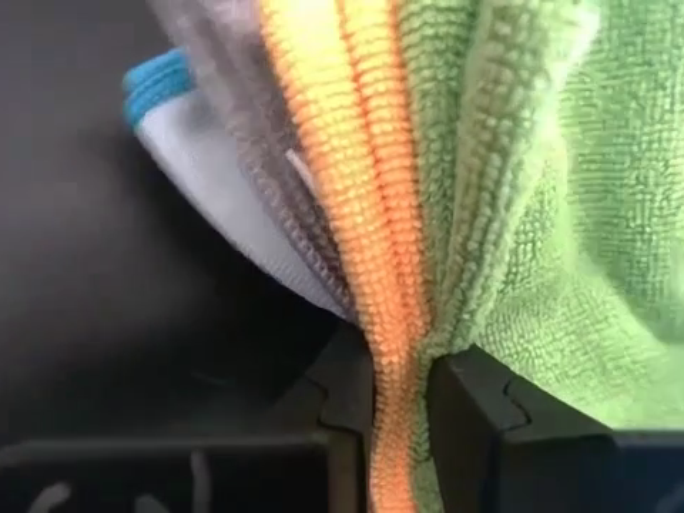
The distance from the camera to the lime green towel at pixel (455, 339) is 3.5 inches.
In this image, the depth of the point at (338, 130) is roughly 3.3 inches.
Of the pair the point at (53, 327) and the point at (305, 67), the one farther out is the point at (53, 327).
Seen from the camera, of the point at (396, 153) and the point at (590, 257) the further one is the point at (590, 257).
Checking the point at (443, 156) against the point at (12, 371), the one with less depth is the point at (443, 156).
